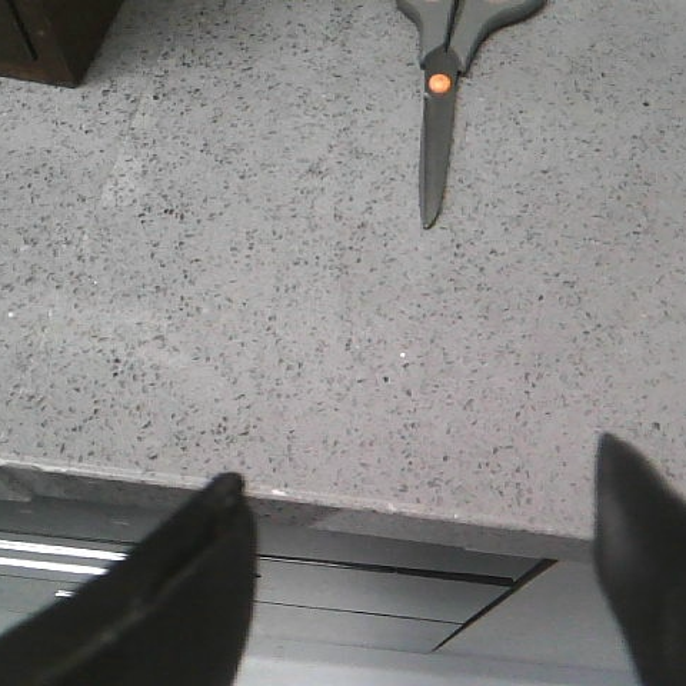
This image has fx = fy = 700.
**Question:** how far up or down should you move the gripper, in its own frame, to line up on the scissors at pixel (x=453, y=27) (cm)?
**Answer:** Up: 8.7 cm.

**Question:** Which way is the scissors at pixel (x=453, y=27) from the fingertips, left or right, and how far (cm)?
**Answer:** Right: 1.4 cm.

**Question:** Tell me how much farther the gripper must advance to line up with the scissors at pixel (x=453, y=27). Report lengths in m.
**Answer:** 0.287 m.

